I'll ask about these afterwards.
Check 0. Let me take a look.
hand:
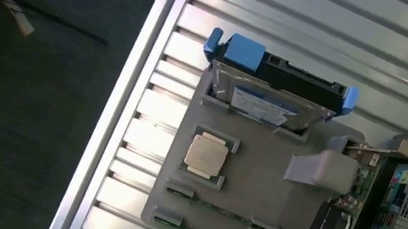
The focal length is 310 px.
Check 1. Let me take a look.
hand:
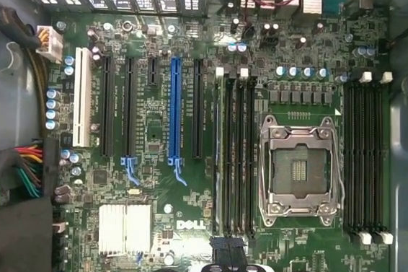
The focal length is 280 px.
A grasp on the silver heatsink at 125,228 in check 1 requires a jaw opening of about 45 mm.
